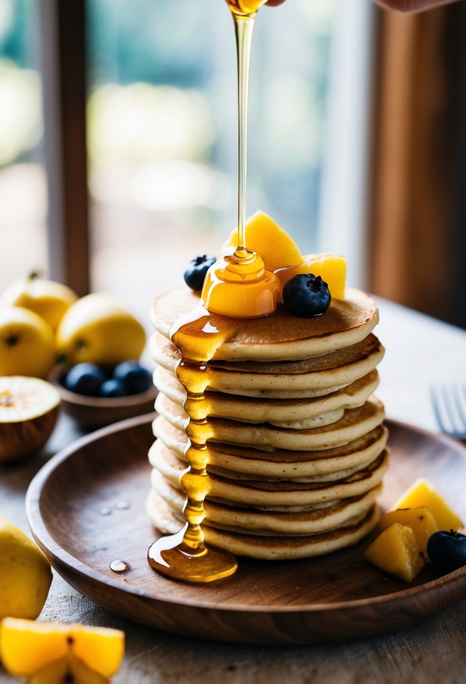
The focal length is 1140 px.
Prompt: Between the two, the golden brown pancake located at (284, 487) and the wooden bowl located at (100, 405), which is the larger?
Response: The golden brown pancake.

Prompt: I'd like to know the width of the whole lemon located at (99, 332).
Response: Approximately 2.0 inches.

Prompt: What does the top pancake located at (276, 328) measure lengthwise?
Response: Approximately 3.6 inches.

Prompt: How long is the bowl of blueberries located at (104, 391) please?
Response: Approximately 2.2 inches.

